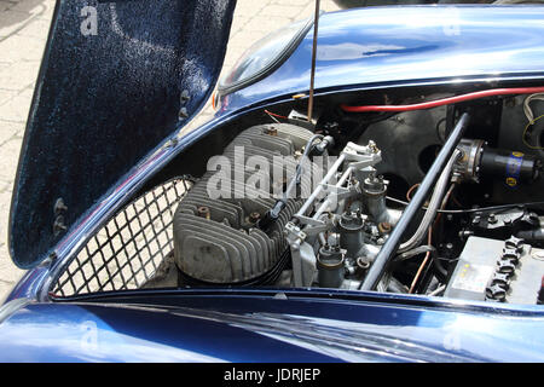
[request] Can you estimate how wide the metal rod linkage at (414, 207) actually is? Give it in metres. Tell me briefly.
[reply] Somewhere near 0.02 m.
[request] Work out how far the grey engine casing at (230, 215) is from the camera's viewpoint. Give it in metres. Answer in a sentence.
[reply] I'd say 1.85 m.
